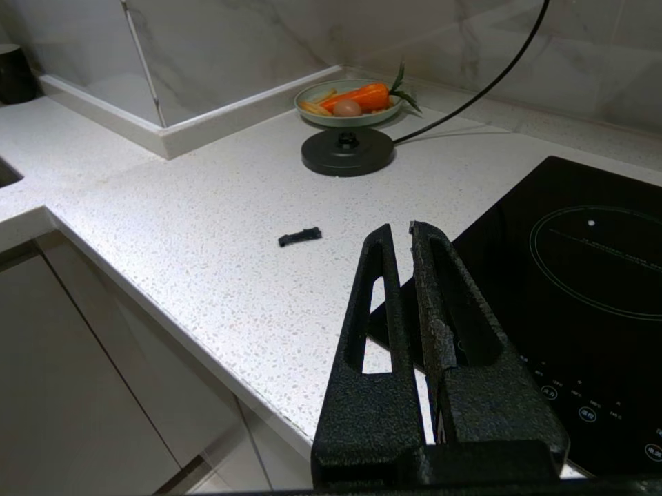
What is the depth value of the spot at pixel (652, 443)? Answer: About 29.3 centimetres.
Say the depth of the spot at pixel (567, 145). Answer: About 64.1 centimetres.
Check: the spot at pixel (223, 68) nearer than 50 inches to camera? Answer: Yes.
